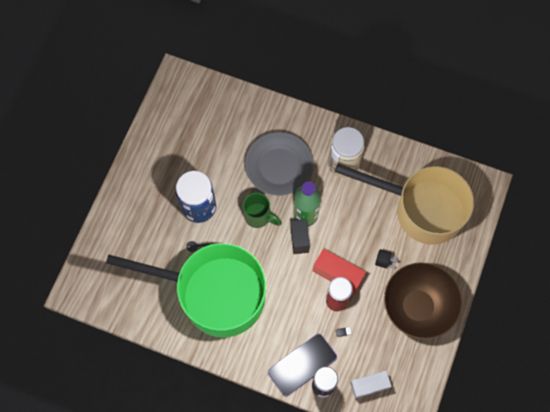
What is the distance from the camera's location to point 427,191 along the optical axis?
6.801 feet

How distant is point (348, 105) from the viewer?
3.001 metres

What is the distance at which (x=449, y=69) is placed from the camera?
3.045 metres

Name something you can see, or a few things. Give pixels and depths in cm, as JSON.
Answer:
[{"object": "jar", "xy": [196, 196], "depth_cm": 191.7}, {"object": "can", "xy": [339, 293], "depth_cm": 185.9}]

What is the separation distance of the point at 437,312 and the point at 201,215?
605mm

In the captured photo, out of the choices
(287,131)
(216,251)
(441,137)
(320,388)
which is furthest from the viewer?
(441,137)

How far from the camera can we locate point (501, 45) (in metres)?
3.077

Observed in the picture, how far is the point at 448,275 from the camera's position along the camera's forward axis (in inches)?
76.55

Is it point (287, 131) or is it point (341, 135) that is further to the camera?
point (287, 131)

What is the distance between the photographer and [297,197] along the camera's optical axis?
1.914 meters

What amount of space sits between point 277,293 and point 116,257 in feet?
1.284

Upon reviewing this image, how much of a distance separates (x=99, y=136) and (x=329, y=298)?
54.31 inches

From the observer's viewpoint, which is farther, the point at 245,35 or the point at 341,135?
the point at 245,35

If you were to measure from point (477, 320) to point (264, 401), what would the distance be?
74.7cm

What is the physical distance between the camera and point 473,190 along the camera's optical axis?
2.078 m

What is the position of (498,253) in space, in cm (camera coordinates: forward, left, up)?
(282.4, -75.7, -16.1)

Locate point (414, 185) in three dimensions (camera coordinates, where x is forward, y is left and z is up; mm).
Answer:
(2078, -347, 50)

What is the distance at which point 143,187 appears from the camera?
2.082m
